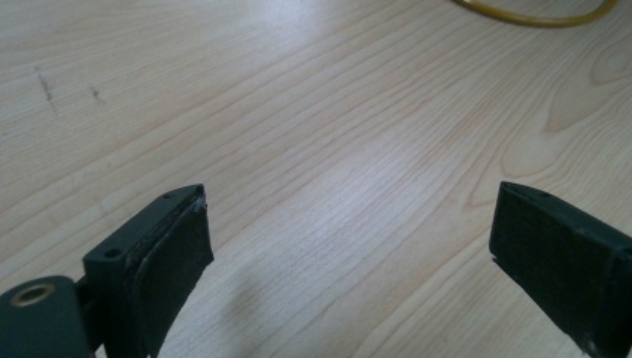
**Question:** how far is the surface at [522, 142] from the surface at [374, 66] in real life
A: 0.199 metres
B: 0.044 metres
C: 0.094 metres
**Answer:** C

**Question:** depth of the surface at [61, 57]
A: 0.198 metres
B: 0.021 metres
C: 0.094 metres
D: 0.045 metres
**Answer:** A

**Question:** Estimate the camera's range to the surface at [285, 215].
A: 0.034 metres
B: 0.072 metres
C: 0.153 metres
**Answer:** C

